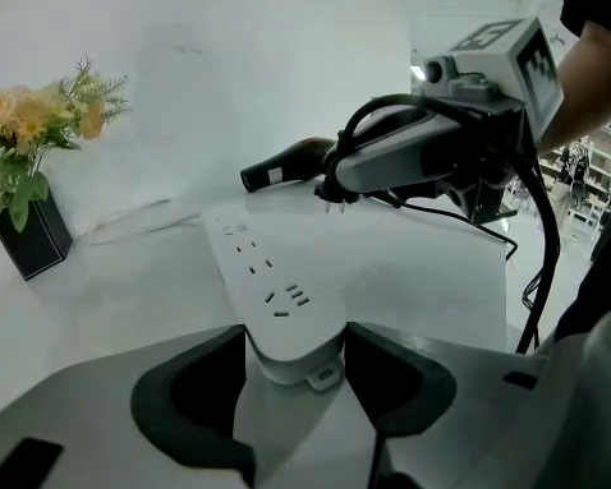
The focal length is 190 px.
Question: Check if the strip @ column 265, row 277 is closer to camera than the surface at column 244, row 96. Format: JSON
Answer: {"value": true}

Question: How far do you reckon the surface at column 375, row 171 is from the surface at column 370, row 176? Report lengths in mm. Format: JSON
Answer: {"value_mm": 4}

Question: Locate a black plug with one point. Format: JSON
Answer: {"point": [334, 185]}

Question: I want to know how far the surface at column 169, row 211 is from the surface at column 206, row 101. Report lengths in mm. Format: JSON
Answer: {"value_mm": 265}

